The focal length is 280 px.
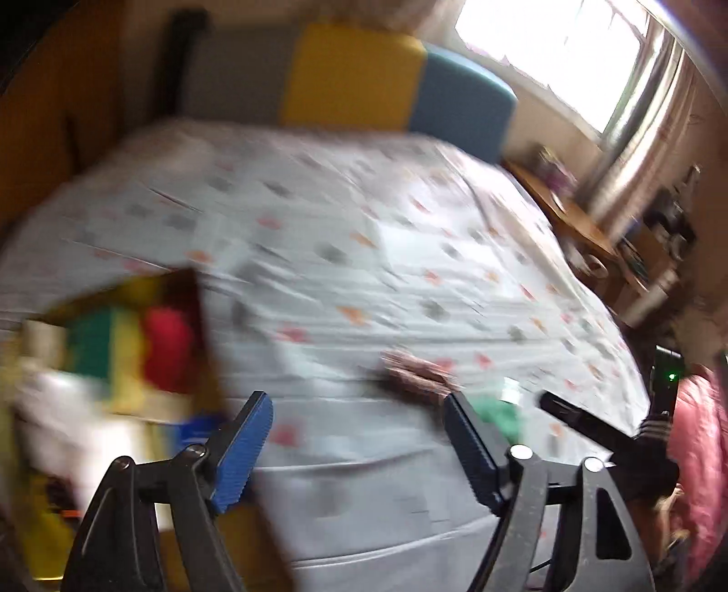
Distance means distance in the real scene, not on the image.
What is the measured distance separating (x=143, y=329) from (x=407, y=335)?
265mm

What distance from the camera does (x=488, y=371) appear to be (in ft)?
0.990

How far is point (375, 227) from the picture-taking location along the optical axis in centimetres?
40.3

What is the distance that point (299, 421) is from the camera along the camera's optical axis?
215 millimetres

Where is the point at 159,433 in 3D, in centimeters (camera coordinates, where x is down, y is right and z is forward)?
(8.8, -15.2, 16.1)

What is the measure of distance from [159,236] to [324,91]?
670mm

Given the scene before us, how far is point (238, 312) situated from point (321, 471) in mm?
168

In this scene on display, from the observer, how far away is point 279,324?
26.2 centimetres

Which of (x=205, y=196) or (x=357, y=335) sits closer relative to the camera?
(x=357, y=335)

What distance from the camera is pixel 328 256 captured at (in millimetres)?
337

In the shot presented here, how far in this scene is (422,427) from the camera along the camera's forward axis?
242 mm

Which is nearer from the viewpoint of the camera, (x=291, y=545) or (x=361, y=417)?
(x=291, y=545)

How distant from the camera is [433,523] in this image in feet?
0.612

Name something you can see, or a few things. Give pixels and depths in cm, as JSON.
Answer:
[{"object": "box", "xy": [136, 337], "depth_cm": 18.7}]

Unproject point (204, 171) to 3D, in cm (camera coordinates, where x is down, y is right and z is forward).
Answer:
(-25.4, -26.8, 38.4)

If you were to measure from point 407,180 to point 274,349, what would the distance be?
46.9cm

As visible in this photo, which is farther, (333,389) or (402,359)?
(402,359)

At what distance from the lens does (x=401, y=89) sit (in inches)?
24.66
